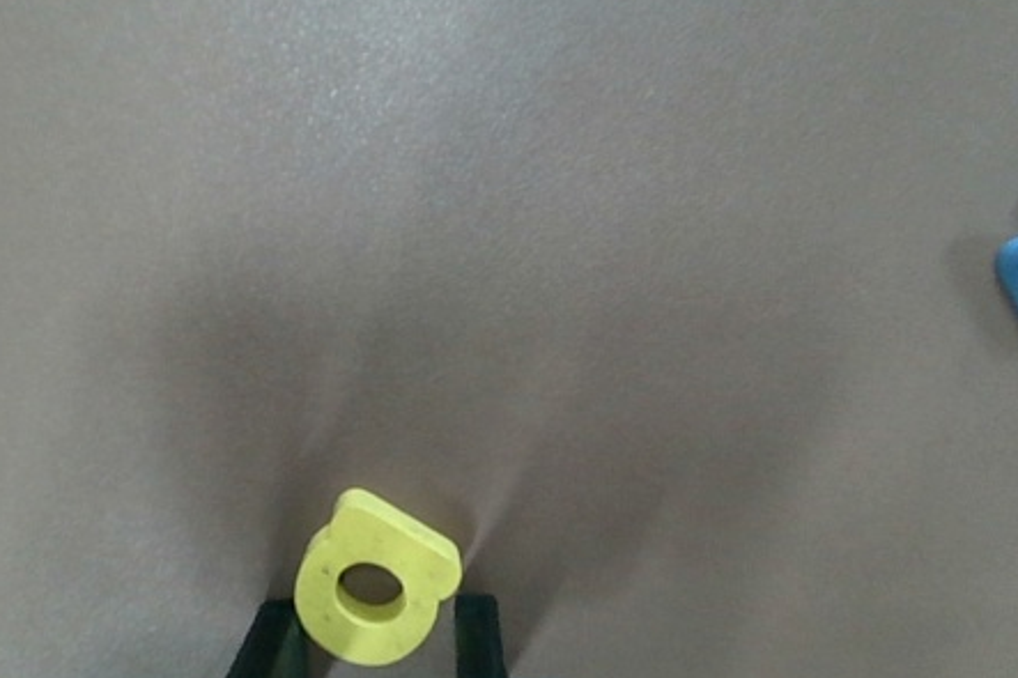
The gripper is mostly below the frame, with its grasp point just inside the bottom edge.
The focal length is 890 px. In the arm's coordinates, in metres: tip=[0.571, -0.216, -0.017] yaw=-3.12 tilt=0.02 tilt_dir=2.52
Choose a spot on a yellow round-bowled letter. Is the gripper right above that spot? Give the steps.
Yellow round-bowled letter: pixel (375, 582)
Spot straight below the gripper: (381, 647)
Offset right in the picture ≈ 0.000 m
Offset up in the picture ≈ 0.016 m
Picture right, in the arm's axes = (cos(yaw), sin(yaw)) = (cos(-3.12), sin(-3.12)) = (-1.000, -0.022)
Picture up, in the arm's axes = (-sin(yaw), cos(yaw)) = (0.022, -1.000)
Move = offset right * picture right + offset up * picture up = 0.000 * (-1.000, -0.022) + 0.016 * (0.022, -1.000) = (0.000, -0.016) m
Goal = tip + move = (0.571, -0.216) + (0.000, -0.016) = (0.571, -0.232) m
Length of the move = sqrt(0.000^2 + (-0.016)^2) = 0.016 m
Lined up (within 0.02 m)? 0.016 < 0.02, so yes
